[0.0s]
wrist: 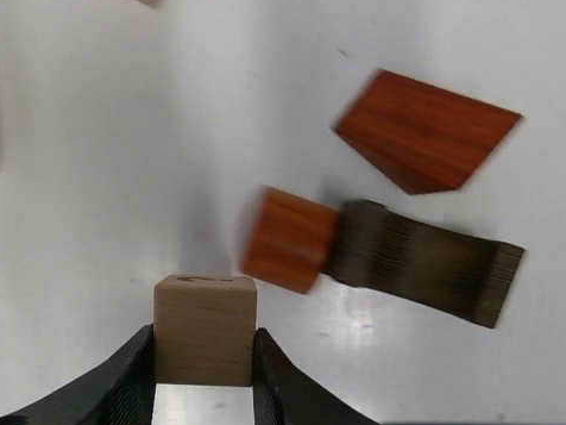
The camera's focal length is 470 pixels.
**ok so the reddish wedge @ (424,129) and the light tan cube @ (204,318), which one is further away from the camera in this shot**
The reddish wedge.

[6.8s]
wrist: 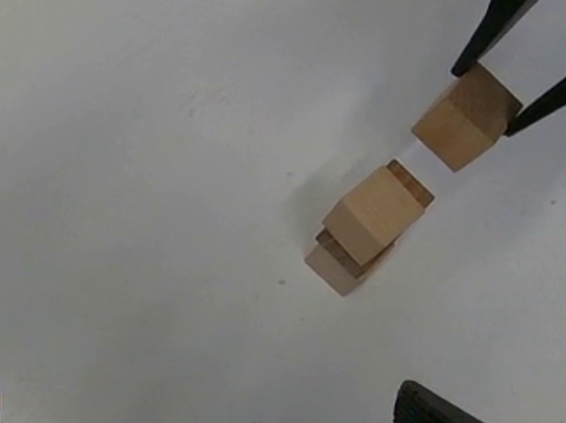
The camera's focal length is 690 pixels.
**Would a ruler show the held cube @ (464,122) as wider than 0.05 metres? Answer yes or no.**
No.

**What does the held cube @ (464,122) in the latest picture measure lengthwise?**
0.043 metres.

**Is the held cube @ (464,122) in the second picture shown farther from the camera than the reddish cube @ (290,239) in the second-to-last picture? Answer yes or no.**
Yes.

